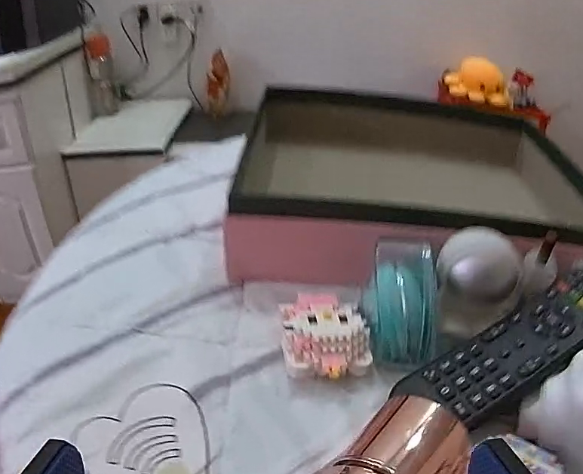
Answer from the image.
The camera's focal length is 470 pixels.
For pixel (519, 430) versus pixel (511, 93), the deeper object is pixel (511, 93).
Measured from the camera, pixel (169, 55) is 1394 mm away.
The estimated depth of pixel (494, 130) from the camera is 463 mm.
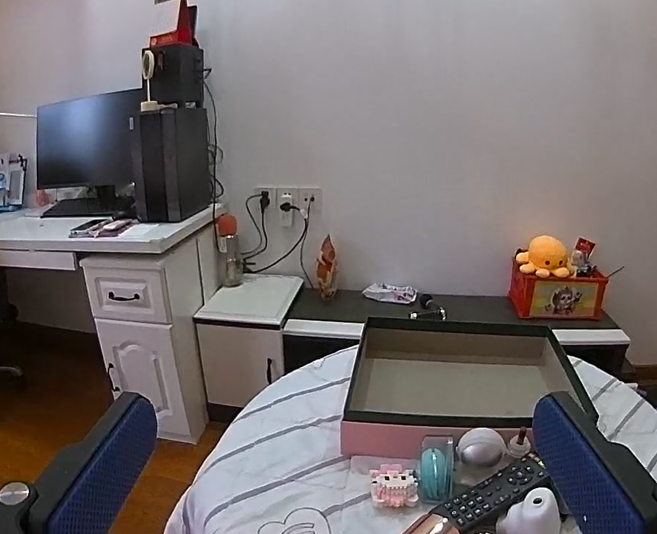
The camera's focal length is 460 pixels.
For pixel (475, 456) versus pixel (328, 243), the deeper object is pixel (328, 243).
Measured from the camera, pixel (537, 493) is 336 mm away.
The estimated depth of pixel (520, 12) from the camera is 1364 mm.
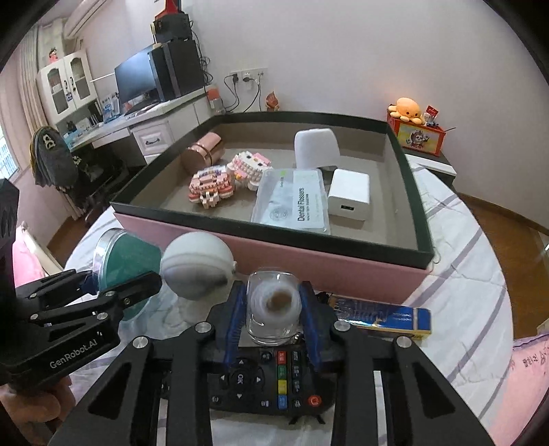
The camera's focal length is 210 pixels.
For pixel (415, 281) versus pixel (212, 173), the deeper object is pixel (212, 173).
Measured from the camera, pixel (280, 207) is 167 mm away.
The estimated depth of pixel (183, 109) from the camera is 947 mm.
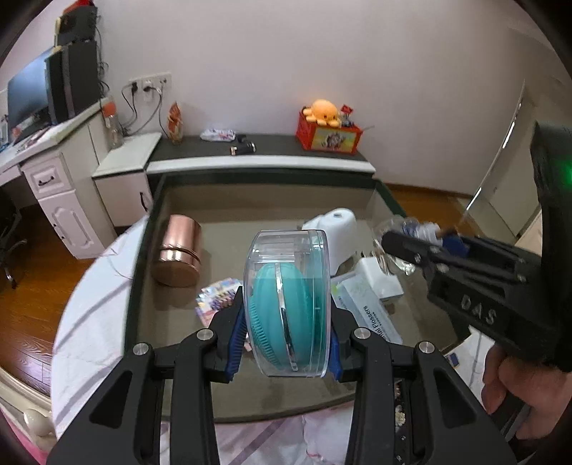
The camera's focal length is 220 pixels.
For pixel (451, 301) versus pixel (275, 78), the deeper object is pixel (275, 78).
Measured from the camera, pixel (288, 396) is 141 mm away.
The estimated depth of pixel (429, 84) from the camera is 1049 mm.
